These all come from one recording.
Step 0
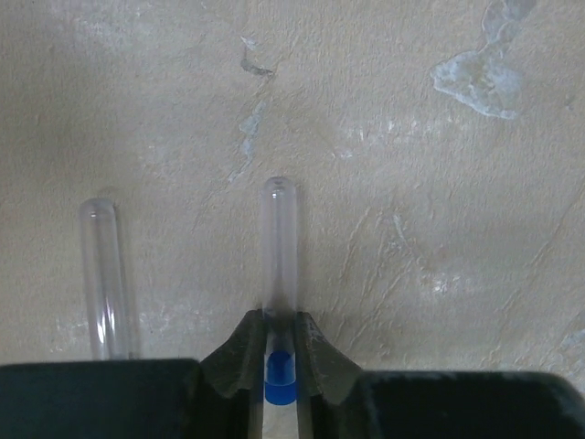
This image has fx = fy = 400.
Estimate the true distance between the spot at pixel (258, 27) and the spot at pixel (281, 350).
11.6cm
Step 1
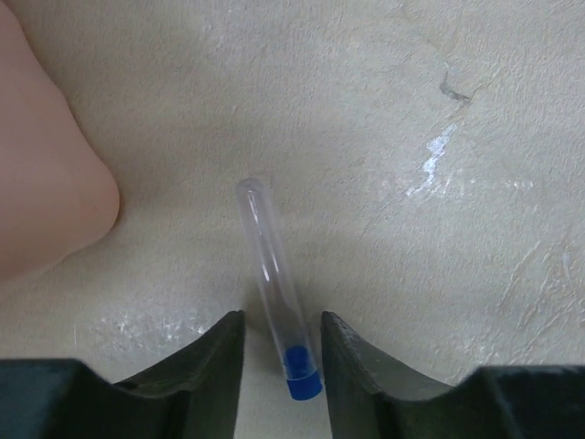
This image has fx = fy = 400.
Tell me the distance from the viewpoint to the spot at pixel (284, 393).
15.8cm
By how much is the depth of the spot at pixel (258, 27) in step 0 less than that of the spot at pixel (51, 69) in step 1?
2.0cm
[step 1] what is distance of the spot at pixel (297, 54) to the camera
14.8cm
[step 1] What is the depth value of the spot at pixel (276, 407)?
15.9cm
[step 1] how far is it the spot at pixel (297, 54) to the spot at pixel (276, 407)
13.8cm
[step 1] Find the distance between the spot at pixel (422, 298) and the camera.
15.1cm
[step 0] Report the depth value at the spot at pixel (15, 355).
15.6cm
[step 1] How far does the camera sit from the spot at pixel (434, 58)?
14.4cm
